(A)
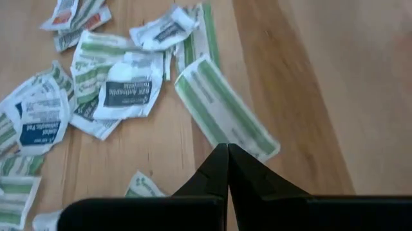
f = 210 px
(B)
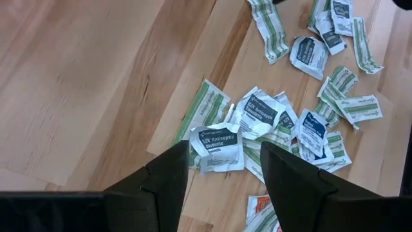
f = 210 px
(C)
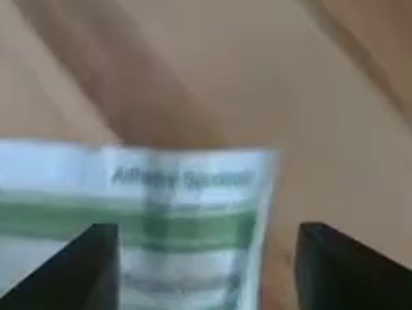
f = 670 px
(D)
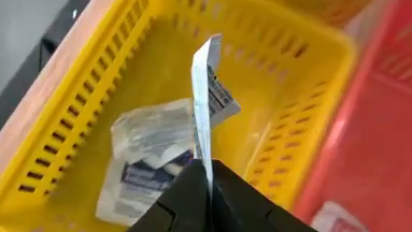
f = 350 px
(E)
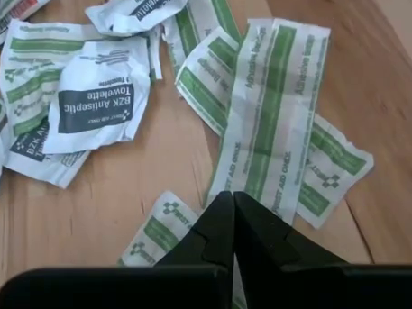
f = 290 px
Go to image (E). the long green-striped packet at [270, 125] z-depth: 118 mm
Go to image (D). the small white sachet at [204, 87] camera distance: 97 mm
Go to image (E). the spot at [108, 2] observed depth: 156 mm
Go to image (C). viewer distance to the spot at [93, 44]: 130 mm
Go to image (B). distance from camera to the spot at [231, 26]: 220 mm
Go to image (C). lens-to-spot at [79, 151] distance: 131 mm
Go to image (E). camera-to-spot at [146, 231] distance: 117 mm
